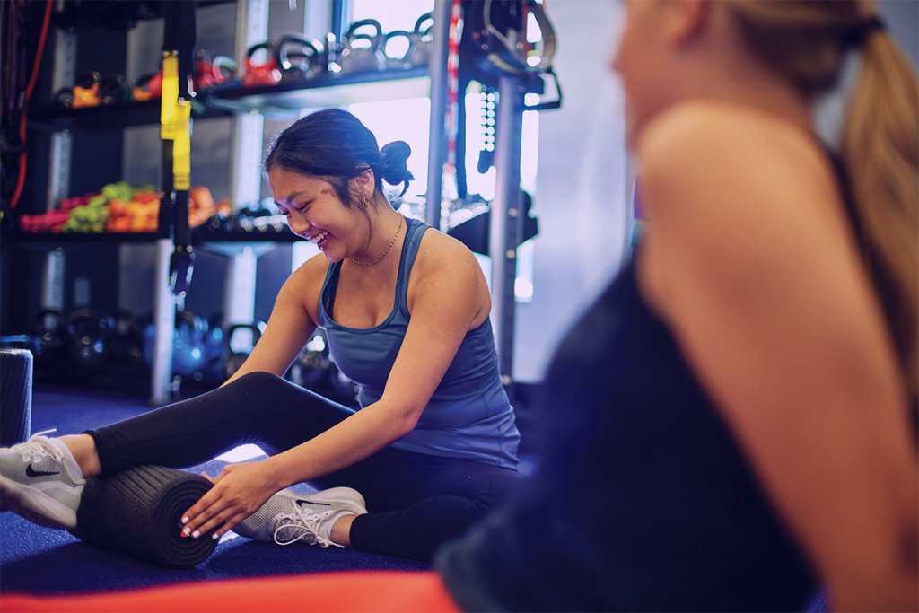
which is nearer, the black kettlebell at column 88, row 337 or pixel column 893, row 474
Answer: pixel column 893, row 474
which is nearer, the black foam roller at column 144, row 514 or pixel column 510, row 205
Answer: the black foam roller at column 144, row 514
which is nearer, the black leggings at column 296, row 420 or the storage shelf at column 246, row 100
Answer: the black leggings
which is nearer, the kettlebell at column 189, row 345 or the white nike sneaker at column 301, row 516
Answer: the white nike sneaker
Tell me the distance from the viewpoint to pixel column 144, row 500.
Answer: 231.2 centimeters
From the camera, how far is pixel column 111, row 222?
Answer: 440.7 centimeters
